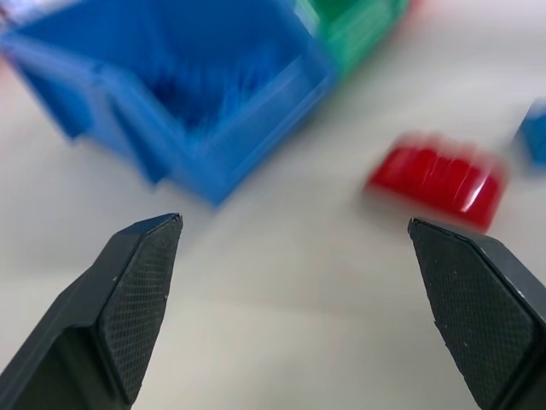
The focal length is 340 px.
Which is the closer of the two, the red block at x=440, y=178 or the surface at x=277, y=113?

Between the red block at x=440, y=178 and the surface at x=277, y=113, the one more in the foreground is the red block at x=440, y=178.

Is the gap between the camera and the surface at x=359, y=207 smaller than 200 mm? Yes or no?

yes

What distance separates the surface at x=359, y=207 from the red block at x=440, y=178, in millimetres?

In the real scene, the surface at x=359, y=207 and the red block at x=440, y=178 are separated by 40 mm, point to point.

